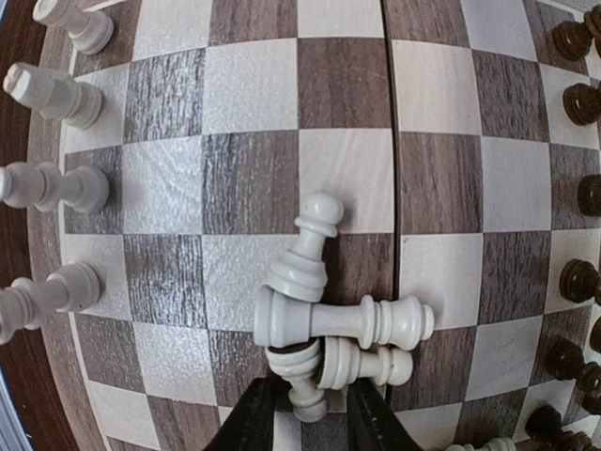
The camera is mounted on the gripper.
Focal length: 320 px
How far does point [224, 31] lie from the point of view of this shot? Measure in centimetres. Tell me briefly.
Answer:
Point [224, 31] has a depth from the camera of 8.9 centimetres.
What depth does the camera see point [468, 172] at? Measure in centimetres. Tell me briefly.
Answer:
Point [468, 172] has a depth from the camera of 8.8 centimetres.
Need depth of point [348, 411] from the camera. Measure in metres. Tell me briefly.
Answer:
The depth of point [348, 411] is 0.085 metres.
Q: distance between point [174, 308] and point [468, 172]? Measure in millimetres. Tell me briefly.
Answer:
Going straight from point [174, 308] to point [468, 172] covers 103 millimetres.
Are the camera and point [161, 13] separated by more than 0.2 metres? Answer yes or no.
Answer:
No
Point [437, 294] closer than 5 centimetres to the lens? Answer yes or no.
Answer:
No
